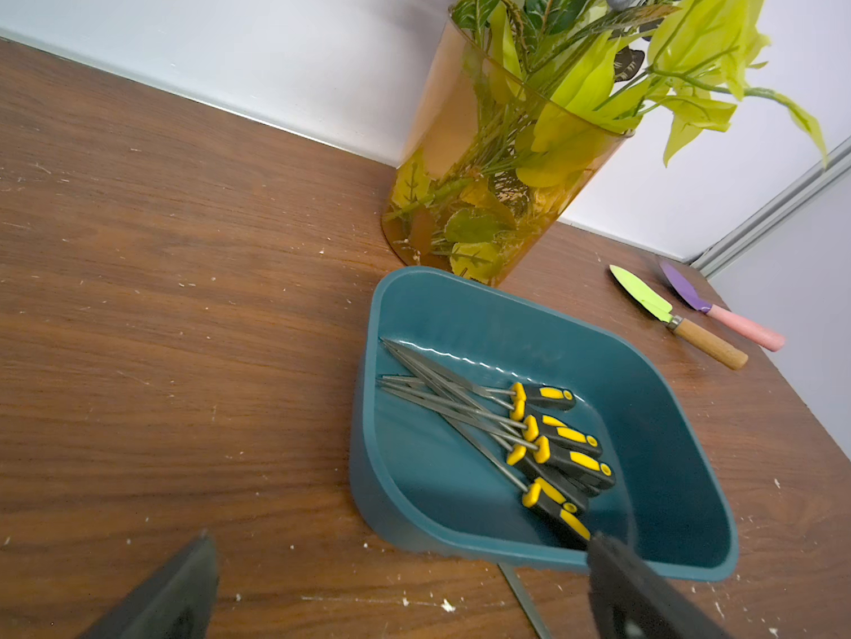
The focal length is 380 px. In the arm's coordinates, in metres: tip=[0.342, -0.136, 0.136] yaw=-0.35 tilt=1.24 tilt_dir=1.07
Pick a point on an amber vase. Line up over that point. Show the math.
Amber vase: at (489, 154)
Going straight down, the gripper lands at: (295, 616)
Offset right in the image ≈ 0.075 m
Offset up in the image ≈ 0.261 m
Image right, in the arm's axes = (cos(yaw), sin(yaw)) = (cos(-0.35), sin(-0.35)) = (0.939, -0.343)
Image up, in the arm's axes = (-sin(yaw), cos(yaw)) = (0.343, 0.939)
Move = offset right × image right + offset up × image up = 0.075 × (0.939, -0.343) + 0.261 × (0.343, 0.939) = (0.160, 0.219) m
Goal = tip + move = (0.342, -0.136) + (0.160, 0.219) = (0.502, 0.083) m
Length of the move = √(0.160² + 0.219²) = 0.271 m
Lined up before the move (within 0.02 m)? 0.271 ≥ 0.02, so no
